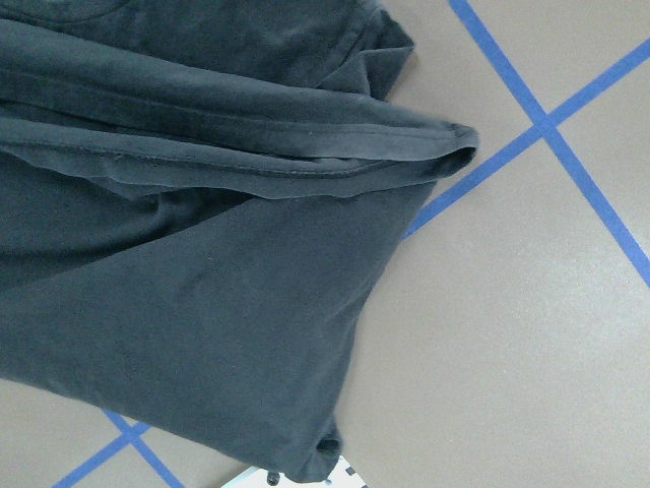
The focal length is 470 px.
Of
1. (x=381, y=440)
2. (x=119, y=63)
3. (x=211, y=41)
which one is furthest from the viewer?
(x=381, y=440)

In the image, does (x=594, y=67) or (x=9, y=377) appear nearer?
(x=594, y=67)

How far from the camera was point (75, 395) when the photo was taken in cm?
34.7

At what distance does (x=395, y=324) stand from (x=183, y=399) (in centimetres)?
16.4

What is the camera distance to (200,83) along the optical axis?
0.28 metres

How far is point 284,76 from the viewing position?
0.999 feet

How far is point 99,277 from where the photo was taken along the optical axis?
0.31 metres

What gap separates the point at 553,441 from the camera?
35.0cm

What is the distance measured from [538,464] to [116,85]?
1.294 feet

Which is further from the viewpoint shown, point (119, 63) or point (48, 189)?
point (48, 189)

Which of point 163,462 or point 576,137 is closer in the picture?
point 576,137

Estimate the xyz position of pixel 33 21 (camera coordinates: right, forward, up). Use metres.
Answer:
(-0.187, 0.298, 0.141)

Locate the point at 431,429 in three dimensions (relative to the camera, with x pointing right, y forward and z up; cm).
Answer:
(7.9, 35.6, -14.2)

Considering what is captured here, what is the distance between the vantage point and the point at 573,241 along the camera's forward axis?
323 millimetres

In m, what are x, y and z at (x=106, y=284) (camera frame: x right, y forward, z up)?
(-0.148, 0.315, -0.028)

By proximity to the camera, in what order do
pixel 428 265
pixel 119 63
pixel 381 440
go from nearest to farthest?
pixel 119 63 → pixel 428 265 → pixel 381 440

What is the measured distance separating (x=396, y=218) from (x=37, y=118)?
0.24 metres

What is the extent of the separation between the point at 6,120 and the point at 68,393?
0.20 meters

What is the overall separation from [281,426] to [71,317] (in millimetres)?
168

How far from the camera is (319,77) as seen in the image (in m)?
0.30

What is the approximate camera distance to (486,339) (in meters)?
0.34

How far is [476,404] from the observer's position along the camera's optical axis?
13.74 inches

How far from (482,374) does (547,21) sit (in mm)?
244
